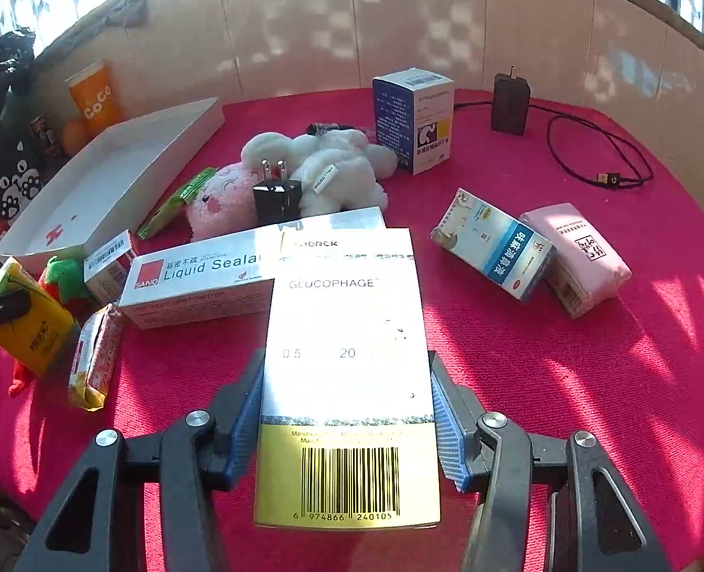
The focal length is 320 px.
Which is the closer of the two, the point at (268,31) or the Glucophage box at (348,358)? Answer: The Glucophage box at (348,358)
Need depth of the point at (595,386) from the camera. Answer: Around 13.3 cm
How far back from the lens is the point at (168,92)? Answer: Around 43.4 cm
The point at (284,28) and the point at (401,97): which of them is farther from the lens? Answer: The point at (284,28)
Which of the point at (304,139) and the point at (584,251) is the camera farther from? Answer: The point at (304,139)
Any idea how far the point at (168,92) is from the Glucophage box at (348,358)? Answer: Around 59.7 cm
Now find how far the point at (304,139) is from the point at (584,251). Answer: Around 20.1 cm
